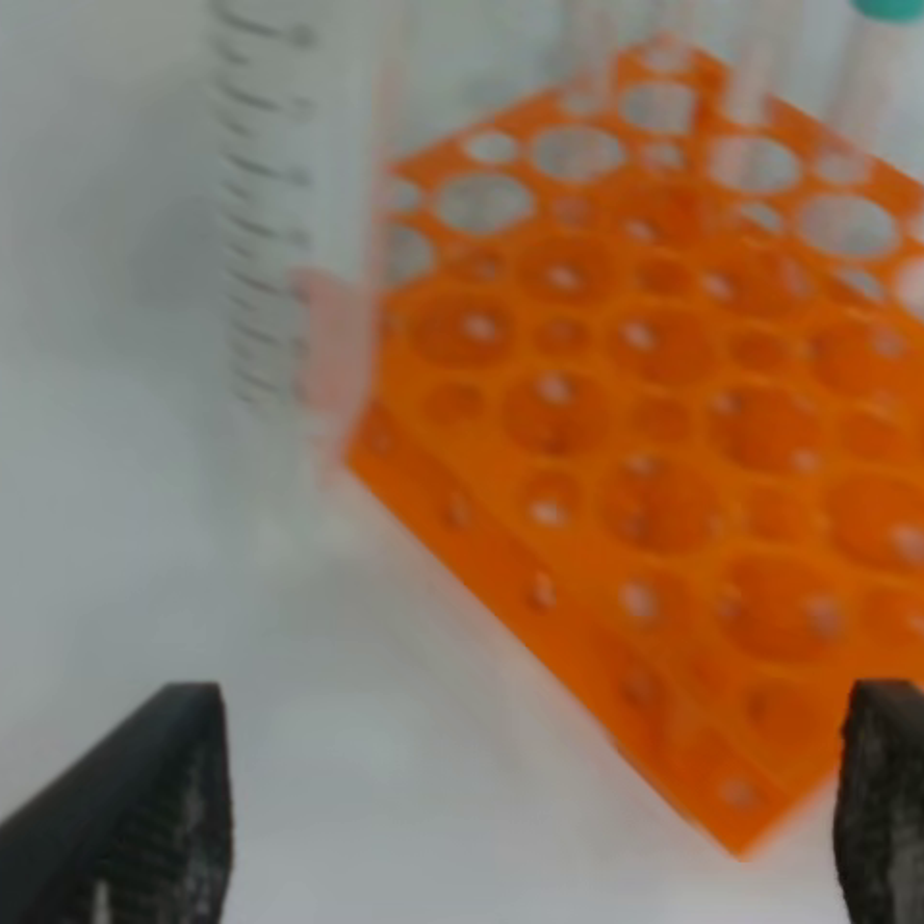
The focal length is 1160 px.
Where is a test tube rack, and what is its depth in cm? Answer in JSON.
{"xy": [736, 486], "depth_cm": 28.6}
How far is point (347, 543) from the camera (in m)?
0.333
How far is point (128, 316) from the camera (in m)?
0.382
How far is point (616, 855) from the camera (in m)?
0.284
